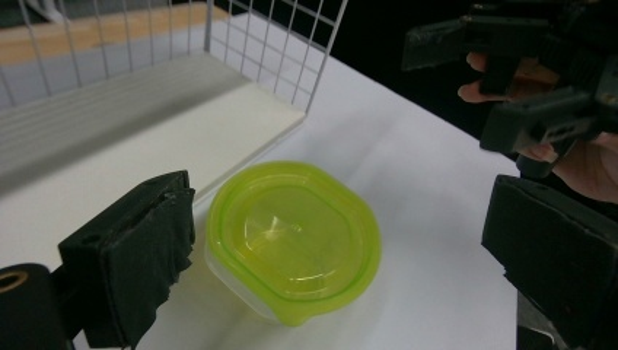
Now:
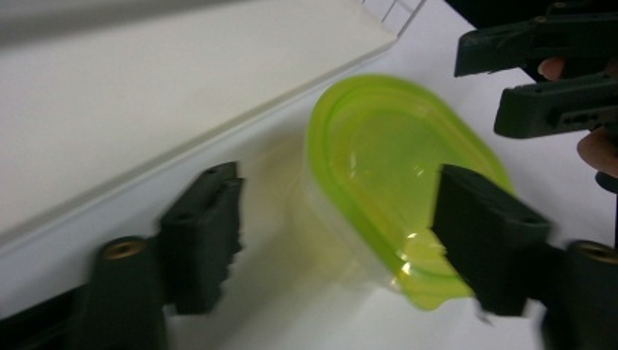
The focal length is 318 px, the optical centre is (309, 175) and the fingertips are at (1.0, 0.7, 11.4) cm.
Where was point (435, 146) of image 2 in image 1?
[313, 205]
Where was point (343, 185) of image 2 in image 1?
[236, 255]
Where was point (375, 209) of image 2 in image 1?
[262, 265]
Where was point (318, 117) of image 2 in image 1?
[215, 210]
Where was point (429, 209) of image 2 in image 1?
[308, 256]
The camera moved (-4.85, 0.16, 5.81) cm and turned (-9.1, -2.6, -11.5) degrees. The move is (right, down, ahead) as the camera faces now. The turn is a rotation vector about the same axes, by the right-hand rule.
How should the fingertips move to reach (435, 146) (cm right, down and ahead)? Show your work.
Same point in image 1: (313, 205)
Lens distortion: small
Without the rotation = (313, 205) rotated by (9.1, 2.6, 11.5) degrees = (326, 156)
Disparity in x = 326 − 435 = -109 px
Pixels from centre = 326 − 309 = 17 px
Depth = (focal length × move right − pixels from centre × move ahead) ÷ disparity = (318 × (-4.85) − 17 × 5.81) ÷ (-109) = (-1542.3 − 98.77) ÷ (-109) = -1641.07 ÷ (-109) = 15.1 cm
Right of the camera = (x − centre x) × depth ÷ focal length = (435 − 309) × 15.1 ÷ 318 = 6.0 cm
Down from the camera = (y − centre y) × depth ÷ focal length = (146 − 175) × 15.1 ÷ 318 = -1.4 cm
Offset = (right, down, depth) − fingertips = (6.0, -1.4, 15.1) − (1.0, 0.7, 11.4) = (5.0, -2.1, 3.7) cm
Between the fingers? no
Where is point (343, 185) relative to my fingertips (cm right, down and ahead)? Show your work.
Same point in image 1: (236, 255)
Lens distortion: small
Without the rotation = (236, 255) rotated by (9.1, 2.6, 11.5) degrees = (243, 189)
Disparity in x = 243 − 343 = -100 px
Pixels from centre = 243 − 309 = -66 px
Depth = (focal length × move right − pixels from centre × move ahead) ÷ disparity = (318 × (-4.85) − (-66) × 5.81) ÷ (-100) = (-1542.3 − (-383.46)) ÷ (-100) = -1158.84 ÷ (-100) = 11.6 cm
Right of the camera = (x − centre x) × depth ÷ focal length = (343 − 309) × 11.6 ÷ 318 = 1.2 cm
Down from the camera = (y − centre y) × depth ÷ focal length = (185 − 175) × 11.6 ÷ 318 = 0.4 cm
Offset = (right, down, depth) − fingertips = (1.2, 0.4, 11.6) − (1.0, 0.7, 11.4) = (0.2, -0.3, 0.2) cm
Between the fingers? yes
